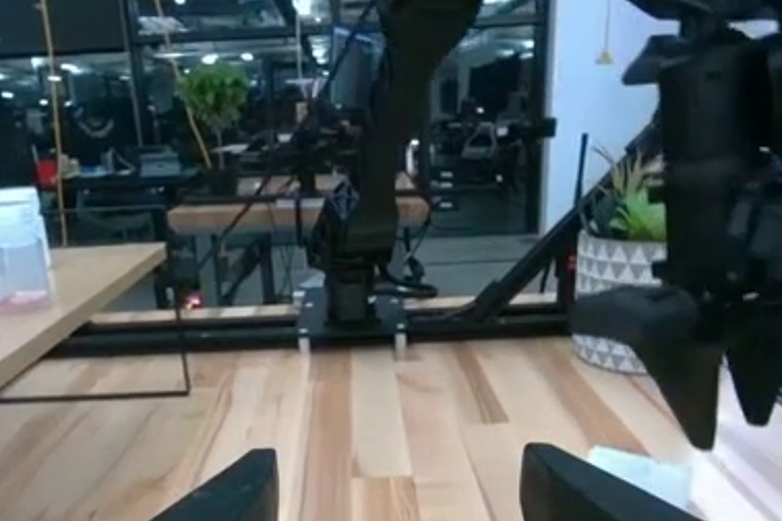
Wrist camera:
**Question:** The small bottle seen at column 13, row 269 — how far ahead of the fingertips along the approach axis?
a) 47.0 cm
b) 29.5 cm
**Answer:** b) 29.5 cm

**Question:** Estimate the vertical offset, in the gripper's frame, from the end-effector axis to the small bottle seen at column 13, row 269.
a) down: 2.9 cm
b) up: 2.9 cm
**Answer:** a) down: 2.9 cm

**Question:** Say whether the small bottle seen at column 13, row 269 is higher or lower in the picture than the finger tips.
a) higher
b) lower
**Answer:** a) higher

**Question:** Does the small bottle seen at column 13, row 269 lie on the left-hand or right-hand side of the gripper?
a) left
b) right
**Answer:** a) left

